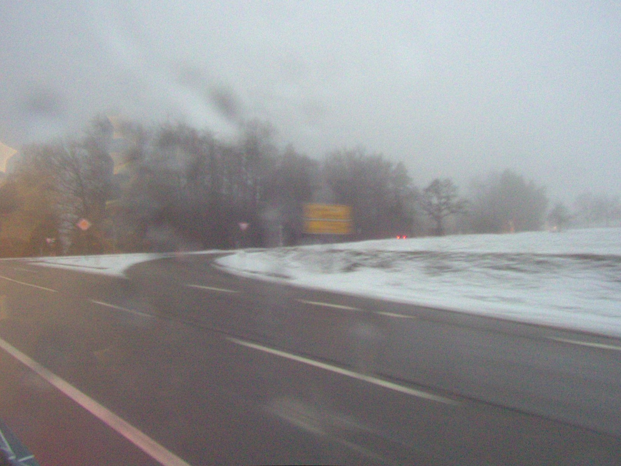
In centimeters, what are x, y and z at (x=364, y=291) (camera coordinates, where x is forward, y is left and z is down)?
(1259, -175, 183)

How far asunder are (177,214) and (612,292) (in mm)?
55185

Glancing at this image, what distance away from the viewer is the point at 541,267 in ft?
42.8

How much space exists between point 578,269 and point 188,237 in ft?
182

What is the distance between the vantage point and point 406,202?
58.7 meters

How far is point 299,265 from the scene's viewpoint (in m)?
22.2

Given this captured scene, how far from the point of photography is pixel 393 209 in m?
59.1

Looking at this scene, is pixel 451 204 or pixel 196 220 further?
pixel 196 220

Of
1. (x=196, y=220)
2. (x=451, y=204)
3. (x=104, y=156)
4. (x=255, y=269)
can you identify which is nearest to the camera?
(x=255, y=269)

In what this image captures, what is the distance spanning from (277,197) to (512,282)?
991 cm

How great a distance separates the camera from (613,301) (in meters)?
10.6

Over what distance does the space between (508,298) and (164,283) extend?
12408 mm

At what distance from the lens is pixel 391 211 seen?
59.1 meters

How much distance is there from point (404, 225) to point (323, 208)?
44299 millimetres

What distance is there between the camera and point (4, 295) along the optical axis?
11590 mm

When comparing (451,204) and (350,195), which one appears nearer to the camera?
(350,195)

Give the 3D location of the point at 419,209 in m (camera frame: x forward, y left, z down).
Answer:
(59.77, -16.67, -3.52)

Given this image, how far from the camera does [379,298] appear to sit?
10.9 metres

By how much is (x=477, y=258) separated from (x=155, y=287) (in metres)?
12.1

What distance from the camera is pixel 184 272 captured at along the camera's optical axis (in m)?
21.3

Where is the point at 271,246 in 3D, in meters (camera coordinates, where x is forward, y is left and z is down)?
(68.12, 6.85, 2.28)

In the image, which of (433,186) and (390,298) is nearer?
(390,298)

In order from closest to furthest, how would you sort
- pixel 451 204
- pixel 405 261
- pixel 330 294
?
pixel 330 294 → pixel 405 261 → pixel 451 204
